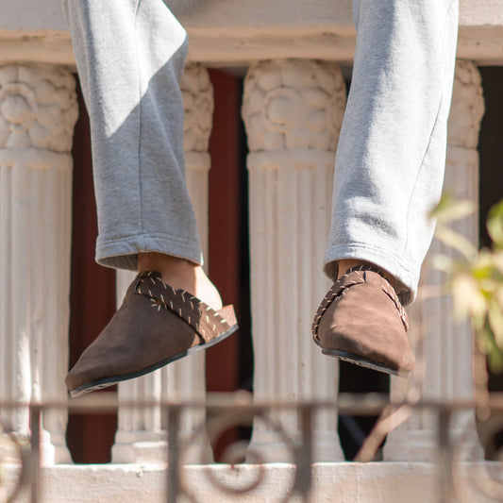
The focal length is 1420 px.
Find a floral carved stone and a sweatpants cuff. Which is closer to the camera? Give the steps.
Floral carved stone: pixel (293, 105), depth ~ 255.8 cm
Sweatpants cuff: pixel (143, 244), depth ~ 199.5 cm
Compare the depths: 199.5 < 255.8
Closer to the camera: sweatpants cuff
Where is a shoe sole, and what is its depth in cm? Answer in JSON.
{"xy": [147, 370], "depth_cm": 198.8}
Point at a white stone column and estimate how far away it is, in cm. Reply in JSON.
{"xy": [291, 238], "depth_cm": 255.1}
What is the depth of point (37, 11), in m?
2.470
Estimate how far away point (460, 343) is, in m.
2.573
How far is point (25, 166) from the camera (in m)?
2.587
